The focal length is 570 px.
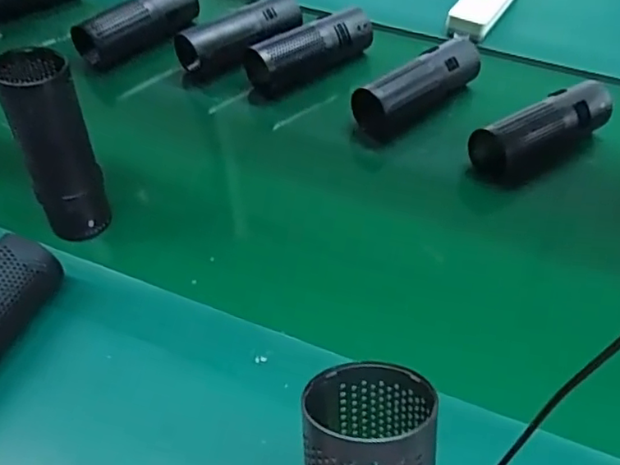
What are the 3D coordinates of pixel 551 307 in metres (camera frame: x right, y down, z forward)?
(0.288, 0.090, 0.660)

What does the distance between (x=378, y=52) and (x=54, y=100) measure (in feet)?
1.485

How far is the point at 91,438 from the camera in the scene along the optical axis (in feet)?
1.348

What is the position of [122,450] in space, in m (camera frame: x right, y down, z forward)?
(-0.132, 0.155, 0.405)

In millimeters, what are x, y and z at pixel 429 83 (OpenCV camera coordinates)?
(138, -170, 658)

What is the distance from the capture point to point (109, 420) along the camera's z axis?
0.420 m

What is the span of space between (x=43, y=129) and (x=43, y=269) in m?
0.112

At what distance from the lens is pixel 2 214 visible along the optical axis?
0.673 m

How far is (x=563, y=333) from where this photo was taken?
65.5cm

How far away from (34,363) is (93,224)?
14.5 centimetres

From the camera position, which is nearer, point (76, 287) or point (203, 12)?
point (76, 287)

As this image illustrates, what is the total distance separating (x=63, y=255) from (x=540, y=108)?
489 millimetres

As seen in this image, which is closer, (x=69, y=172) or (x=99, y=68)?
(x=69, y=172)

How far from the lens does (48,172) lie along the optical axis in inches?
19.61

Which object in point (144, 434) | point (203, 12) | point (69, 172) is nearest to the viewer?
point (144, 434)

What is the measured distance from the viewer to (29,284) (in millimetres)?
463

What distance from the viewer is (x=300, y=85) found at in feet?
2.356

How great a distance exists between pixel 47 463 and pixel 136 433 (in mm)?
60

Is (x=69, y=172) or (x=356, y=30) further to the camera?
(x=356, y=30)

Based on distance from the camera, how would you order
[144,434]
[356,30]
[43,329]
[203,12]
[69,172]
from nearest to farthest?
[144,434], [43,329], [69,172], [356,30], [203,12]

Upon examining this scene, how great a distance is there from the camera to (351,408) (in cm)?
25.6

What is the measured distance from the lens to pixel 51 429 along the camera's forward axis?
41.2 cm

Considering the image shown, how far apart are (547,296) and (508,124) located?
21.5cm
